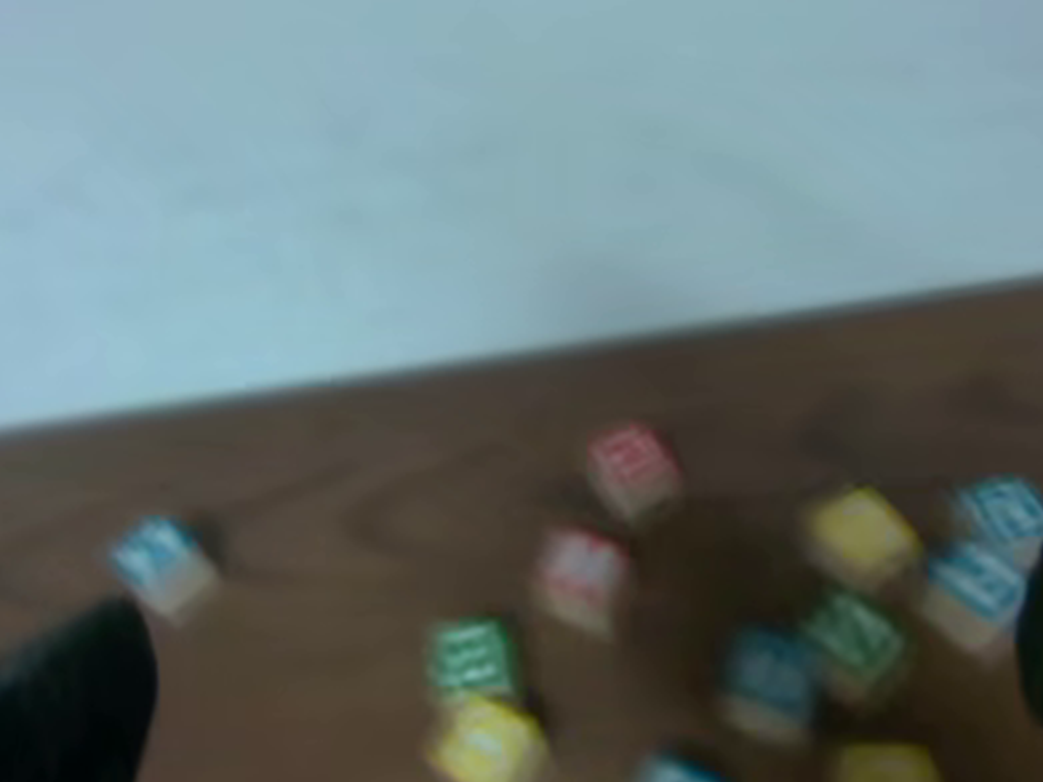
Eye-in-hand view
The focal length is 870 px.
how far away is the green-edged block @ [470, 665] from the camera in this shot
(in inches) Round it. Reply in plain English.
Looking through the camera, the green-edged block @ [470, 665] is about 14 in away.
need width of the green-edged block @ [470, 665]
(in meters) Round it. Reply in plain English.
The breadth of the green-edged block @ [470, 665] is about 0.04 m.
